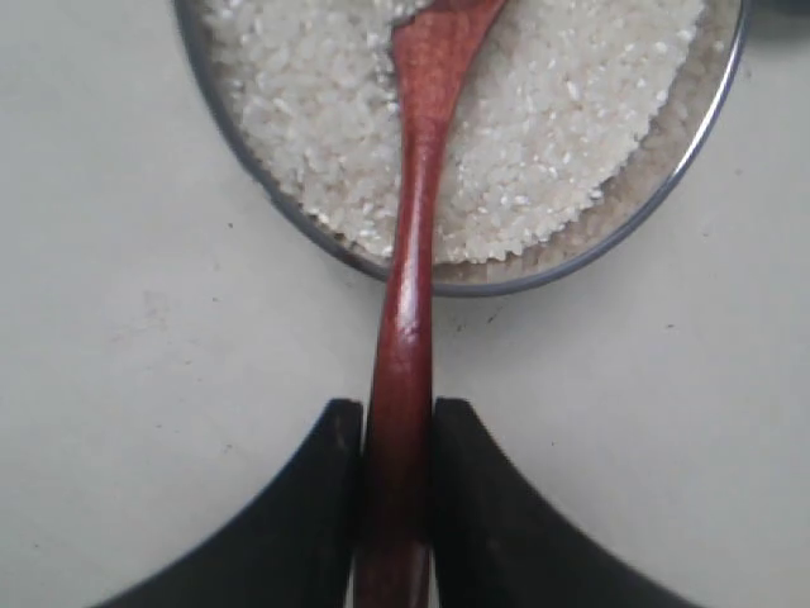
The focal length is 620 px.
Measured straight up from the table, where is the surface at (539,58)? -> ~2.0 inches
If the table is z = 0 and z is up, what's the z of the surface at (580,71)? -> ~2.1 inches
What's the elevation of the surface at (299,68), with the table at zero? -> ~2.3 inches
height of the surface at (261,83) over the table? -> ~2.3 inches
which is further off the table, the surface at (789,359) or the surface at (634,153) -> the surface at (634,153)
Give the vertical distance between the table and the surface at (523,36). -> ~2.0 inches
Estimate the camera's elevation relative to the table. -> ~7.3 inches
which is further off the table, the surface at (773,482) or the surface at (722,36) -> the surface at (722,36)
